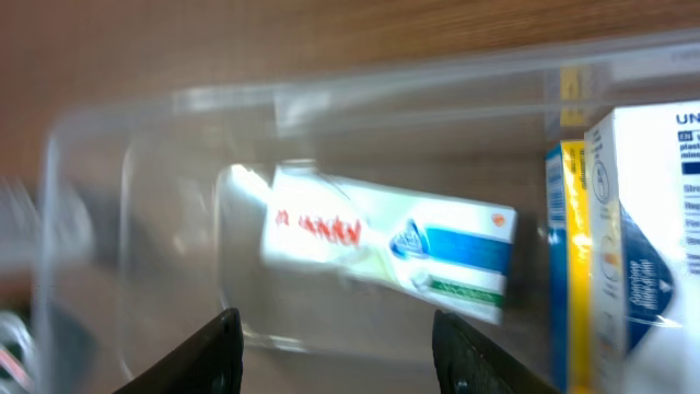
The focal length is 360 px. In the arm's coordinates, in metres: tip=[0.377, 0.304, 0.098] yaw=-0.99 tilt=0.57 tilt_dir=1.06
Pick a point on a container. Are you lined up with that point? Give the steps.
Container: pixel (443, 127)
Where the gripper would land: (391, 282)
Offset right in the picture ≈ 0.023 m
Offset up in the picture ≈ 0.079 m
Picture right, in the arm's axes = (cos(yaw), sin(yaw)) = (cos(-0.99), sin(-0.99)) = (0.549, -0.836)
Picture up, in the arm's axes = (-sin(yaw), cos(yaw)) = (0.836, 0.549)
Move = offset right × picture right + offset up × picture up = 0.023 × (0.549, -0.836) + 0.079 × (0.836, 0.549) = (0.079, 0.024) m
Goal = tip + move = (0.377, 0.304) + (0.079, 0.024) = (0.456, 0.328) m
Length of the move = √(0.079² + 0.024²) = 0.083 m
Lined up (within 0.02 m)? 0.083 ≥ 0.02, so no
